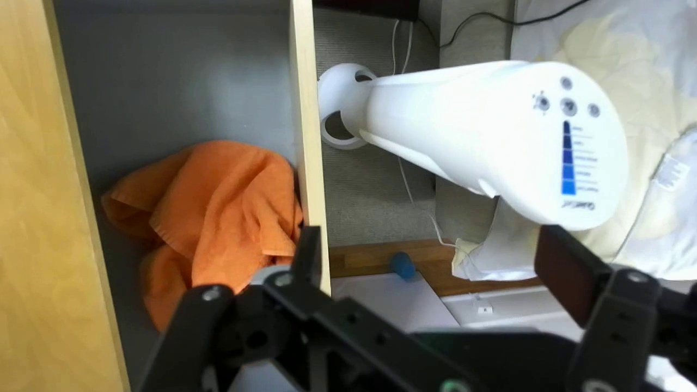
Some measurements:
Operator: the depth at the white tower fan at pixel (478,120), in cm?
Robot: 34.3 cm
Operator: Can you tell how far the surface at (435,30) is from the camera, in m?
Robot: 1.193 m
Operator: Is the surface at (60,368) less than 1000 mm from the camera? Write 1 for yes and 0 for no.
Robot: 1
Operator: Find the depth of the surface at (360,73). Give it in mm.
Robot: 1175 mm
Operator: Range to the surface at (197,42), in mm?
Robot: 676 mm
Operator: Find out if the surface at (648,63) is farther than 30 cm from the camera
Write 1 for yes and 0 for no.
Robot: 1
